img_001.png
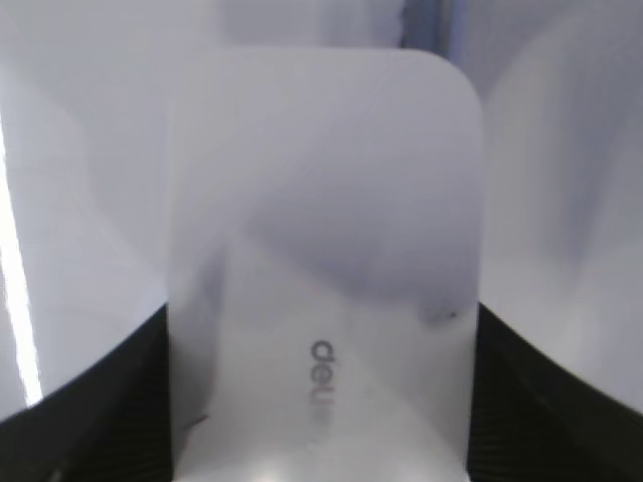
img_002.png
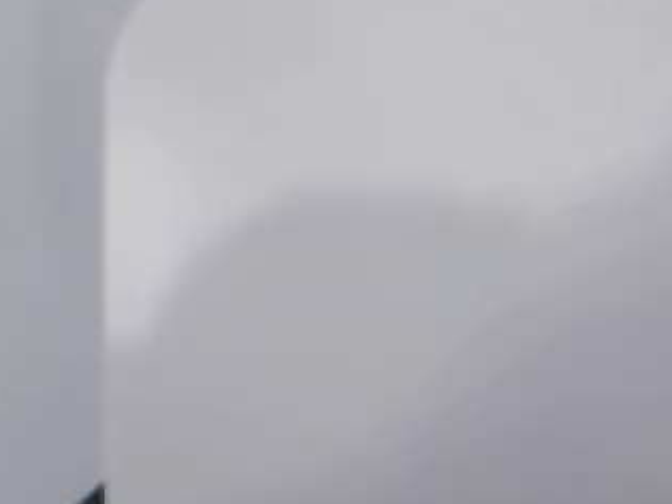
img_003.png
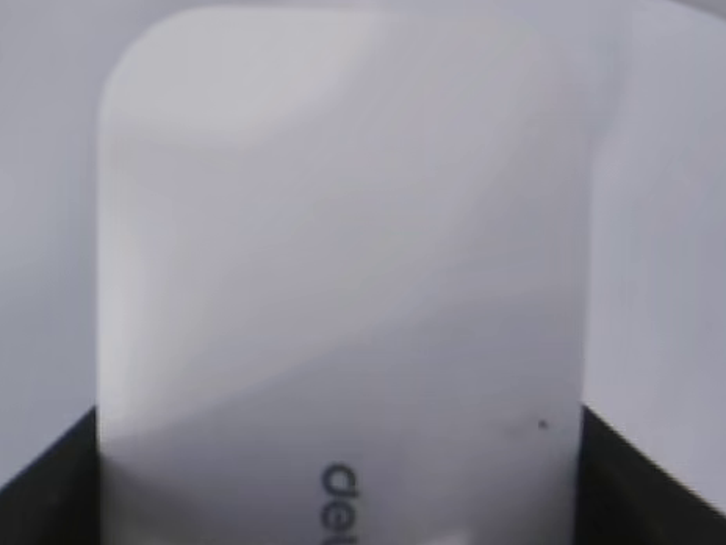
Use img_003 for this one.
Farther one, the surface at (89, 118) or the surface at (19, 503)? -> The surface at (89, 118).
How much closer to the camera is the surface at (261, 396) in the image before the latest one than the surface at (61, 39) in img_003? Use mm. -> 163 mm.
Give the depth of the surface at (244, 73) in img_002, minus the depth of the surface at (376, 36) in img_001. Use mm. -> -50 mm.
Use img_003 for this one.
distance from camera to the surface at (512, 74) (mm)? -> 94 mm.
